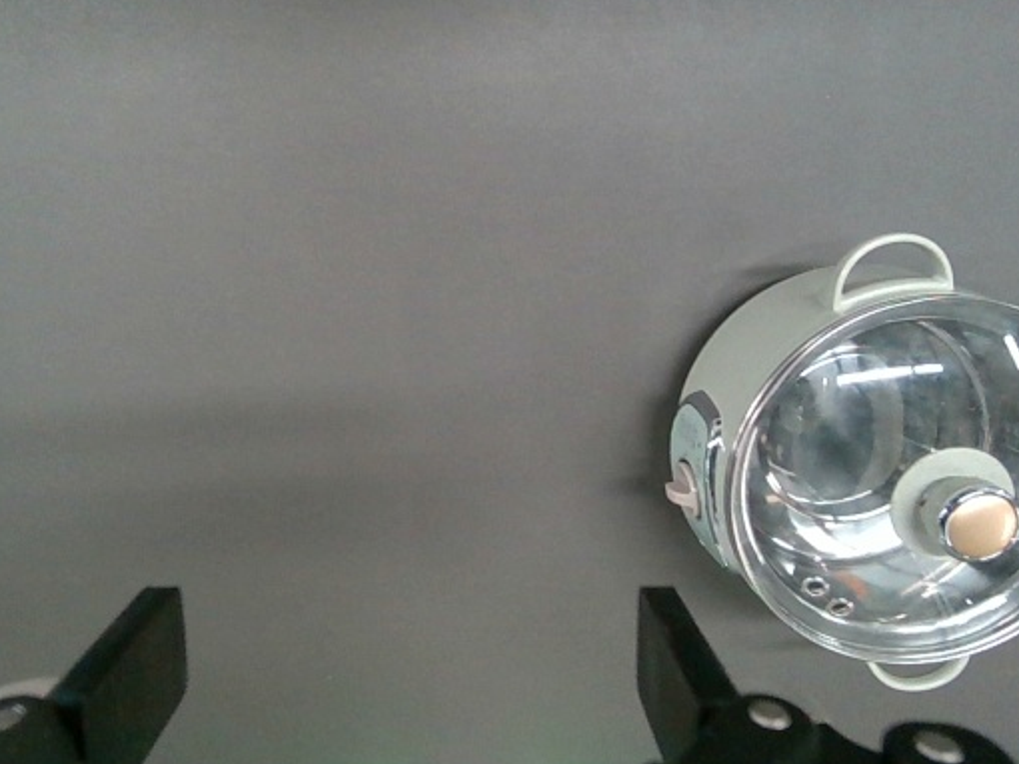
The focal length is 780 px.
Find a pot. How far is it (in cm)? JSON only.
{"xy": [874, 449], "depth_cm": 57.5}
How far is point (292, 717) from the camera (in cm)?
67.1
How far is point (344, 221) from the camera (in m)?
0.580
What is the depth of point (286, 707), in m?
0.670
